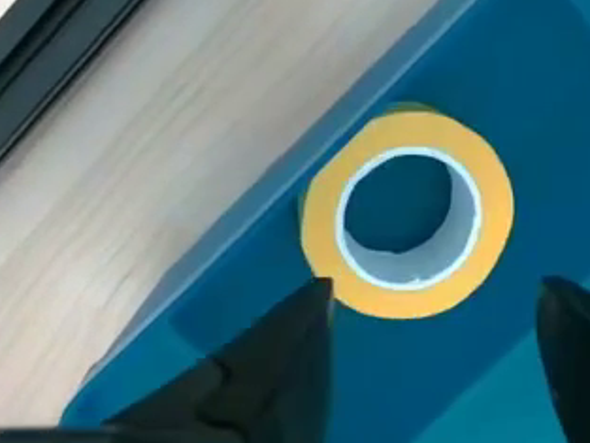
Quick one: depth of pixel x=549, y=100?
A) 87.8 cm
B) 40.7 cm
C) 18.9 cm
C
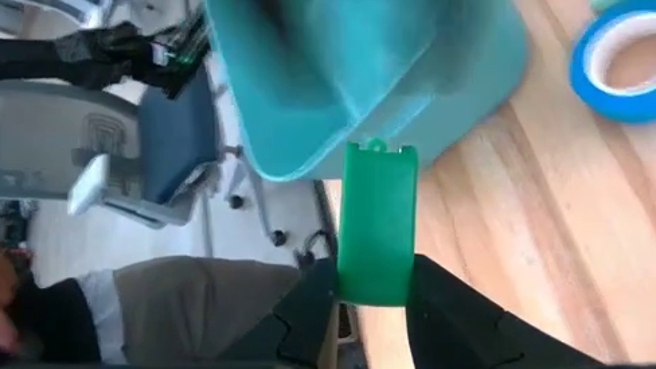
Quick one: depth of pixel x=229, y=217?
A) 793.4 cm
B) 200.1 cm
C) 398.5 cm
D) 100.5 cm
B
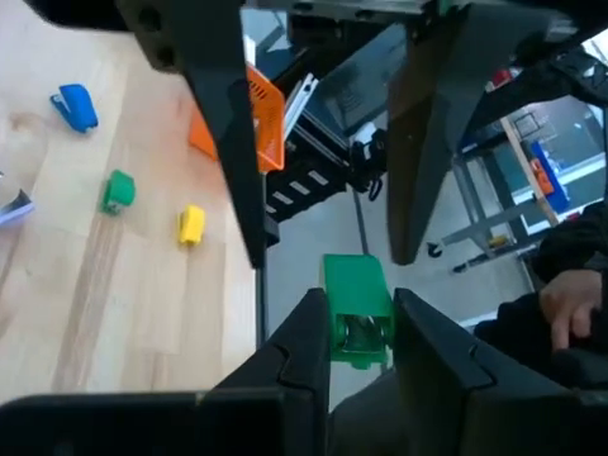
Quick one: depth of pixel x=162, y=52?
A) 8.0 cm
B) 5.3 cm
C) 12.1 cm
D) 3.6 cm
C
